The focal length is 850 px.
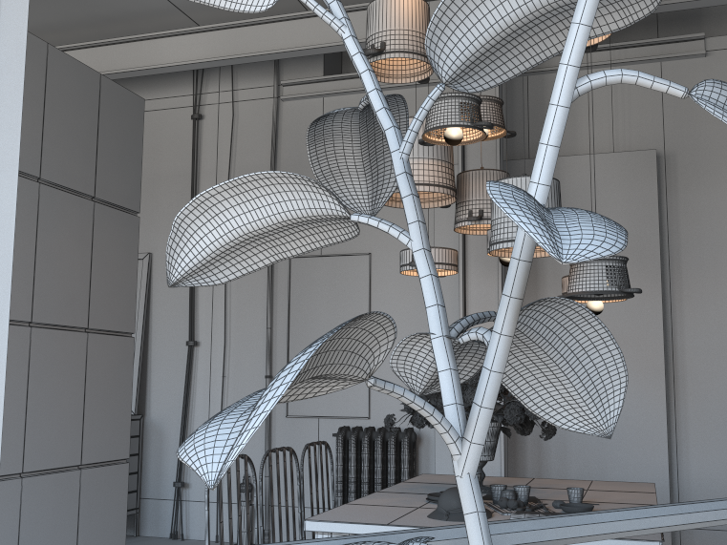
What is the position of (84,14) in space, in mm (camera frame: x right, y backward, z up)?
(-2317, -7040, 2143)

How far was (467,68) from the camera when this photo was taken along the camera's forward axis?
1.51ft

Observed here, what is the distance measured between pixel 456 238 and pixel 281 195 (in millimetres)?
6096

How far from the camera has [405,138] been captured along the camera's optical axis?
0.46m

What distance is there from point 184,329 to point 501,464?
308 centimetres

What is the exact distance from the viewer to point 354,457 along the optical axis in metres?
6.39

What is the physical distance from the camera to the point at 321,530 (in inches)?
121

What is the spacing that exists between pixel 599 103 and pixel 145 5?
369 centimetres

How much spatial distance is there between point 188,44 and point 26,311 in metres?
3.13

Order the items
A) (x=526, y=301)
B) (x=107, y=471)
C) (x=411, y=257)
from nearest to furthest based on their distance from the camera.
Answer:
(x=411, y=257), (x=107, y=471), (x=526, y=301)

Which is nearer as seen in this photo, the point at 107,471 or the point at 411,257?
the point at 411,257

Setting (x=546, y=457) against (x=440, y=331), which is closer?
(x=440, y=331)

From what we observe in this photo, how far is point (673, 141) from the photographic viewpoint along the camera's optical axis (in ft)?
20.6

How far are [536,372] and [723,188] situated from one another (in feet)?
20.2

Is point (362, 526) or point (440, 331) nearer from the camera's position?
point (440, 331)

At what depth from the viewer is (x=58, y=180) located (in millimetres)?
4970

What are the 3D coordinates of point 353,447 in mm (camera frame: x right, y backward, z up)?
(-72, -6388, -1319)

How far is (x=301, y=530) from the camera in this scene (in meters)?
4.26

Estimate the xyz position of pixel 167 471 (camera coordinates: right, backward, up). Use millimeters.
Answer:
(-1668, -7215, -1701)

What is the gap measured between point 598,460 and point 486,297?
1406 mm

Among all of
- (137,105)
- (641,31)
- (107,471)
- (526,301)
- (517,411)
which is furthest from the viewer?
(641,31)

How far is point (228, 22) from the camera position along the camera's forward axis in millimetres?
6800

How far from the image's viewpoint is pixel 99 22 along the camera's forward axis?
23.6ft
